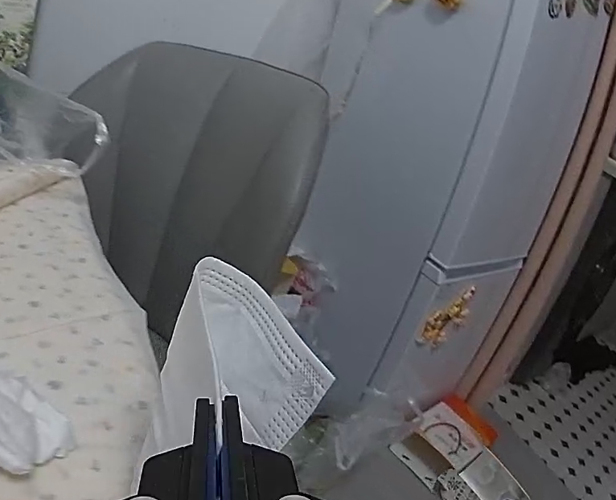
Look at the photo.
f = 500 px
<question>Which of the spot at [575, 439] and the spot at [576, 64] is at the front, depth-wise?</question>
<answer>the spot at [576, 64]</answer>
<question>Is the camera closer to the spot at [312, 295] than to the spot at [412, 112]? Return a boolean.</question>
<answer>false</answer>
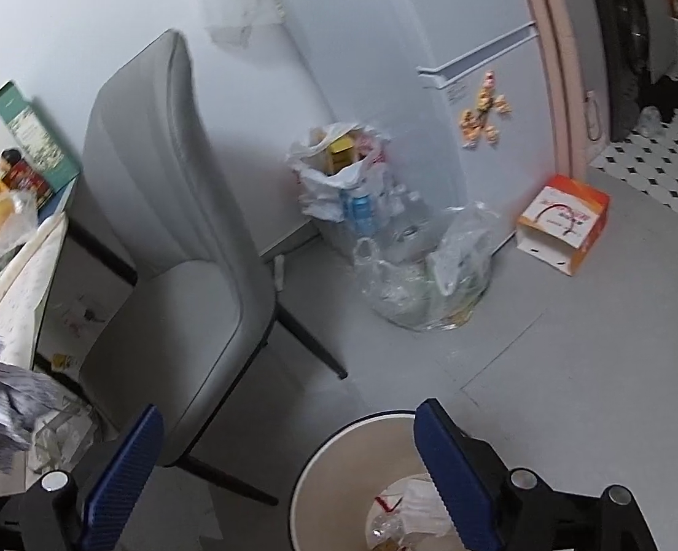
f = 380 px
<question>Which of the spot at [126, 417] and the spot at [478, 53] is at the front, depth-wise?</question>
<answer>the spot at [126, 417]</answer>
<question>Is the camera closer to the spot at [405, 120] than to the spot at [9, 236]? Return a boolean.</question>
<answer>false</answer>
